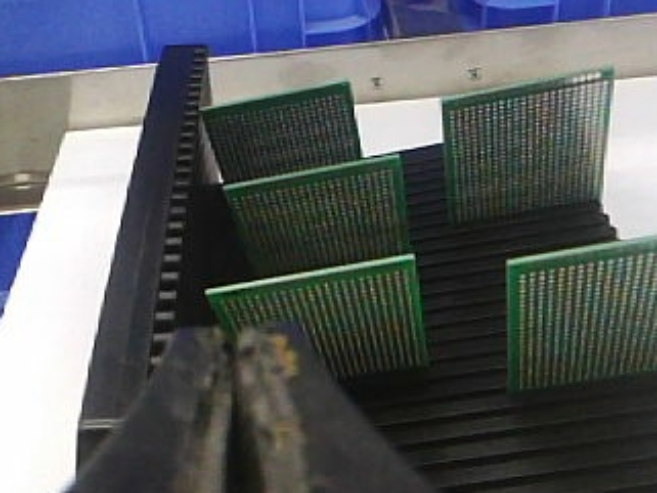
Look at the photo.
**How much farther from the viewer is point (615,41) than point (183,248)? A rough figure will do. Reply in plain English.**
The range offset of point (615,41) beyond point (183,248) is 0.28 meters.

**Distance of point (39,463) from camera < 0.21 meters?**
no

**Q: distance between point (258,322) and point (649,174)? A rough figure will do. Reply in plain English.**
The distance of point (258,322) from point (649,174) is about 0.28 meters.

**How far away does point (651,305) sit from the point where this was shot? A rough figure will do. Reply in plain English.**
In camera coordinates, point (651,305) has a depth of 0.30 meters.

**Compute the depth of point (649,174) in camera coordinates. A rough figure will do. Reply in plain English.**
Point (649,174) has a depth from the camera of 0.50 meters.

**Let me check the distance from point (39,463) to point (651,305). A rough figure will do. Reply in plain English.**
The vector from point (39,463) to point (651,305) has a length of 0.21 meters.

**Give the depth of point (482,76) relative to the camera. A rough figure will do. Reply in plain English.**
The z-distance from the camera to point (482,76) is 0.59 meters.

